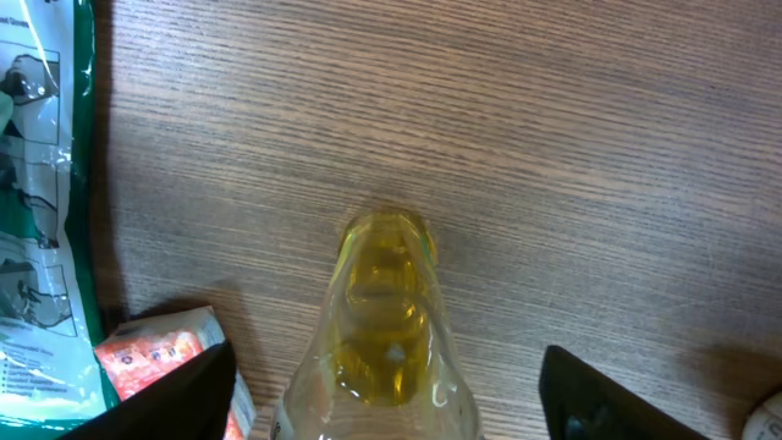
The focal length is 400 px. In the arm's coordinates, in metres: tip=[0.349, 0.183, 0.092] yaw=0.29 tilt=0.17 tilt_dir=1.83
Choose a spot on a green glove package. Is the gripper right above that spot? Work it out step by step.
Green glove package: at (55, 386)
Going straight down, the gripper lands at: (387, 237)
Offset right in the picture ~ -0.175 m
Offset up in the picture ~ -0.080 m
Picture right, in the arm's axes = (cos(yaw), sin(yaw)) = (cos(0.29), sin(0.29)) = (0.958, 0.286)
Picture up, in the arm's axes = (-sin(yaw), cos(yaw)) = (-0.286, 0.958)
Move = offset right * picture right + offset up * picture up = -0.175 * (0.958, 0.286) + (-0.080) * (-0.286, 0.958) = (-0.145, -0.127) m
Goal = tip + move = (0.349, 0.183) + (-0.145, -0.127) = (0.204, 0.056) m
Distance to move = sqrt((-0.145)**2 + (-0.127)**2) = 0.193 m
Lined up (within 0.02 m)? 0.193 >= 0.02, so no
